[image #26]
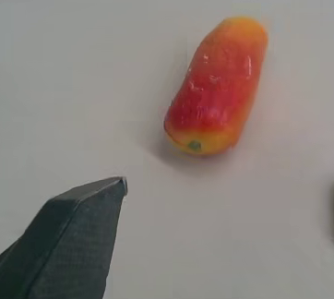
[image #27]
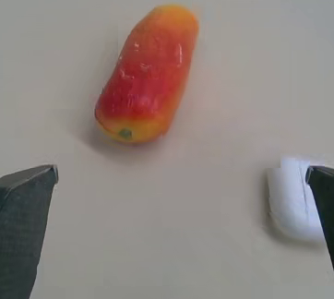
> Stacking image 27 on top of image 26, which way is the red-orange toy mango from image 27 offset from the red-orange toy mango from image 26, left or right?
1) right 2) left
2
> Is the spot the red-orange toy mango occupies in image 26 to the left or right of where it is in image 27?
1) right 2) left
1
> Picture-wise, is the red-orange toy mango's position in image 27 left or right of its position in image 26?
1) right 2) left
2
